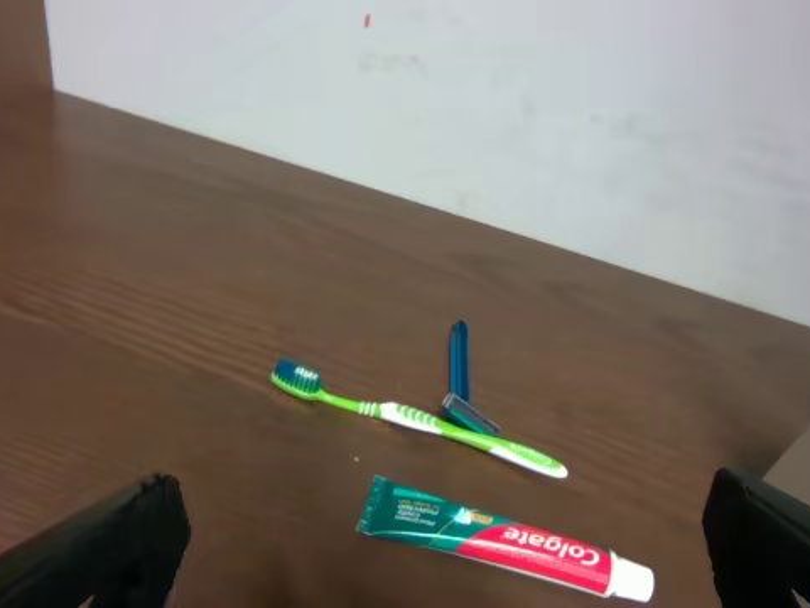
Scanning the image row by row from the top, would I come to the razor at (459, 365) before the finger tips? yep
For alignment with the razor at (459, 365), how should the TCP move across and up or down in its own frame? 0.8 inches to the right, then 5.3 inches down
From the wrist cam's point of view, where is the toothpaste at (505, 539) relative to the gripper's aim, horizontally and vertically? 1.4 inches to the right, then 5.7 inches down
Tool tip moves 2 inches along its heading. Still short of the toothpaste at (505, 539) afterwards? yep
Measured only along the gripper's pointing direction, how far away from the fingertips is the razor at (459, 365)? around 10.1 inches
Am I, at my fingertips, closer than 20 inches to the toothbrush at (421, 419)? yep
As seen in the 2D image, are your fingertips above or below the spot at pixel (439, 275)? below
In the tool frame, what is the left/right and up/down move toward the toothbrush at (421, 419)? 0.3 inches to the left, then 5.3 inches down
